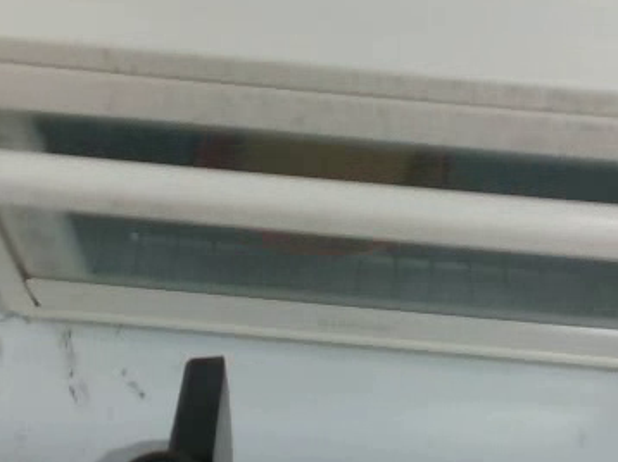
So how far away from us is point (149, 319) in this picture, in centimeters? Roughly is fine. Roughly 66 centimeters.
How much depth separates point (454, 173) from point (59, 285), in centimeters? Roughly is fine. Roughly 15 centimeters.
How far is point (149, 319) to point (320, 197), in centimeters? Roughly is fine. Roughly 29 centimeters.
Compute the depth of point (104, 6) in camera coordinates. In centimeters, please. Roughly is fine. Roughly 41 centimeters.
